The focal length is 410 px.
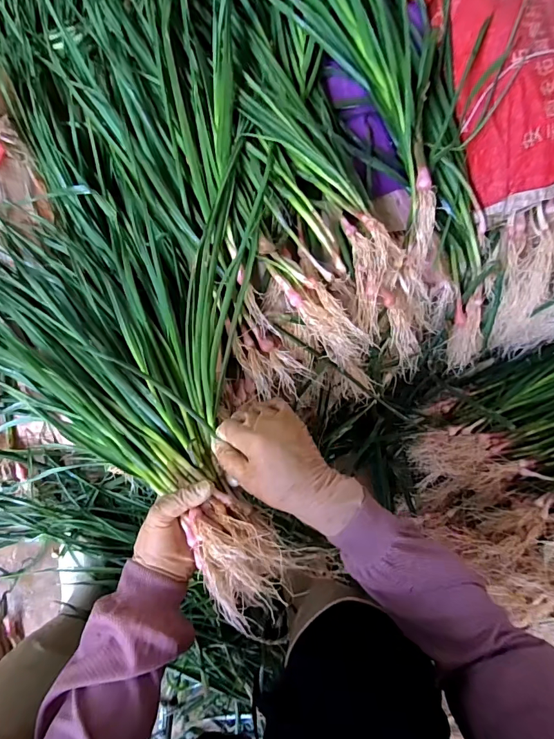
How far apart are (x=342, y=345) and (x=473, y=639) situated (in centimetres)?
30.2

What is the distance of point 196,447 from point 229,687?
429 millimetres

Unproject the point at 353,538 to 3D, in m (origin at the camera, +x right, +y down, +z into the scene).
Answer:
(0.063, 0.149, 0.345)

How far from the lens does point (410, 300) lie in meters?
0.546

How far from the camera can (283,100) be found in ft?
1.745

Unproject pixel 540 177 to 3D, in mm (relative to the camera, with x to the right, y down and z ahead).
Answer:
(303, -217, 533)

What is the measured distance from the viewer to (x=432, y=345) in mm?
629

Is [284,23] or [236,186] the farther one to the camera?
[284,23]

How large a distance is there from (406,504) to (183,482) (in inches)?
17.75

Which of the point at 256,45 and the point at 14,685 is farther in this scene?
the point at 256,45

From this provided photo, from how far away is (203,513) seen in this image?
0.359 m

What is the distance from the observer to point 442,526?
644mm

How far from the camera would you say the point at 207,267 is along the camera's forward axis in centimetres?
46.4

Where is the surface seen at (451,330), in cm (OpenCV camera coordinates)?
(23.8, -4.6, 60.2)

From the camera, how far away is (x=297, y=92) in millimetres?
541

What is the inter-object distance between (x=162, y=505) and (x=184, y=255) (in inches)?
11.86

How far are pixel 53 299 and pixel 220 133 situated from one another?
29.0 centimetres

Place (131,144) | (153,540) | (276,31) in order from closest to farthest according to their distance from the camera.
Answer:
(153,540), (131,144), (276,31)

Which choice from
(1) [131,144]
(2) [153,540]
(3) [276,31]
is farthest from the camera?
(3) [276,31]

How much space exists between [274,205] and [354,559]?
39.3 centimetres

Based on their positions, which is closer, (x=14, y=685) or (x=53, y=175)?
(x=14, y=685)

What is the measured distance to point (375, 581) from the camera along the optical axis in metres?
0.338

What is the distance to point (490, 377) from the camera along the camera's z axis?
29.18 inches
